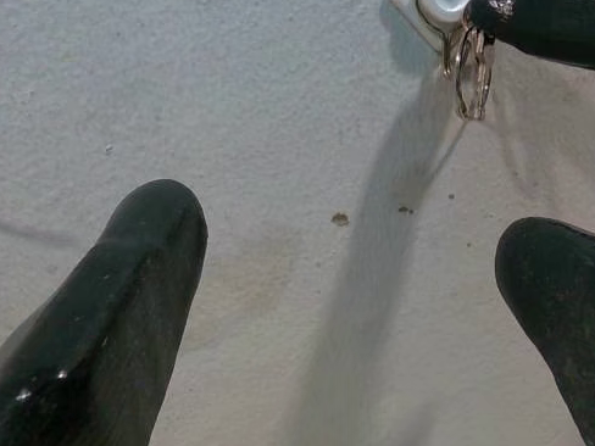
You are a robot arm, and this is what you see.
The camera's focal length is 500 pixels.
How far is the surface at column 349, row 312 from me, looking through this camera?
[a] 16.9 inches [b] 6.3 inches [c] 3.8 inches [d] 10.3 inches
[d]
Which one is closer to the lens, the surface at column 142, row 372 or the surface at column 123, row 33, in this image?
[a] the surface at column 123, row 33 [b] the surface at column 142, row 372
[b]
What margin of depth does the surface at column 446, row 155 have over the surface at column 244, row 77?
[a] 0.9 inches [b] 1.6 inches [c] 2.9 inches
[b]
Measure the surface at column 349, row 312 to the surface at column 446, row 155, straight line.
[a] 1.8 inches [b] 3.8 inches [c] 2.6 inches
[b]
